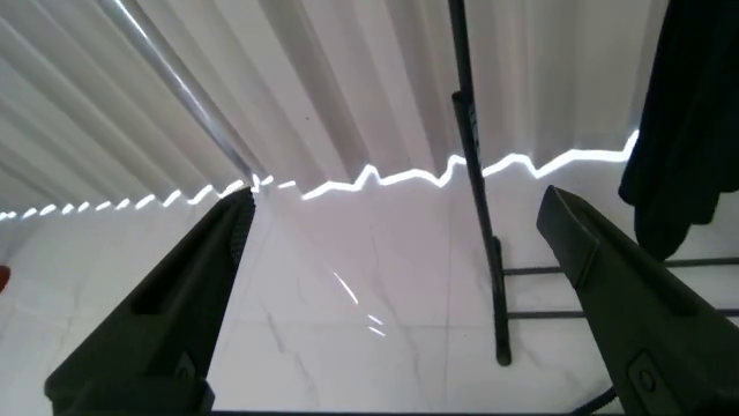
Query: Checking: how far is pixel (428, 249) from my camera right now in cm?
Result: 132 centimetres
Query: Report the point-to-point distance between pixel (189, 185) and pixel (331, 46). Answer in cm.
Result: 113 centimetres
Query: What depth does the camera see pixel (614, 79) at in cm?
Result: 107 centimetres
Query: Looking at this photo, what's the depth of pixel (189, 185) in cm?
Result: 187 centimetres
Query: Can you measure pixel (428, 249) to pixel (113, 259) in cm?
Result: 150 centimetres
